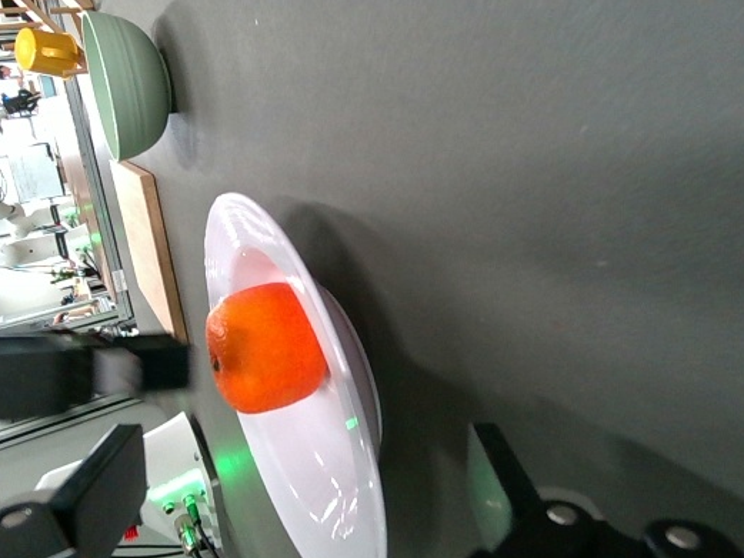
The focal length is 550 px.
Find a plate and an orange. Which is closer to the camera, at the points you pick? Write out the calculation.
Plate: at (314, 445), depth ≈ 32.8 cm
Orange: at (263, 344), depth ≈ 26.6 cm
Compare the depths: 26.6 < 32.8
Closer to the camera: orange
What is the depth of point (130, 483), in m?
0.142
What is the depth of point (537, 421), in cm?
17.0
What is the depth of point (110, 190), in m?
1.171
